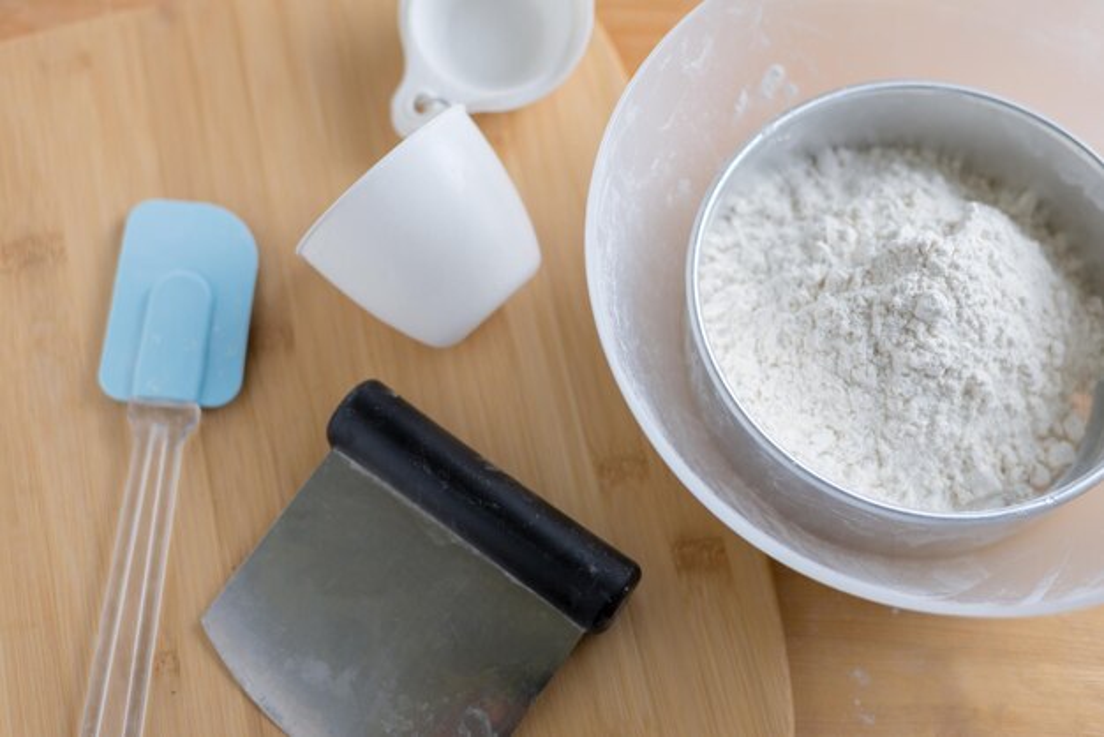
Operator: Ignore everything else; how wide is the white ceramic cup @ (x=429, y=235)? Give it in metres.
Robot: about 0.071 metres
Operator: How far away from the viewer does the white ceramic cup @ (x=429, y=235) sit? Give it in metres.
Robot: about 0.636 metres
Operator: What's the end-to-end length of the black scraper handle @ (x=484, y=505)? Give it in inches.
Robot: about 4.8 inches
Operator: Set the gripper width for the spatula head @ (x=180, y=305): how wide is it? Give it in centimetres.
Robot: about 5.0 centimetres
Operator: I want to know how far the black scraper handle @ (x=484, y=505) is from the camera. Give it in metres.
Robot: about 0.638 metres
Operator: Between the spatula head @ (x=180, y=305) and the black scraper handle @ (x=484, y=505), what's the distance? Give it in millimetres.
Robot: about 138 millimetres
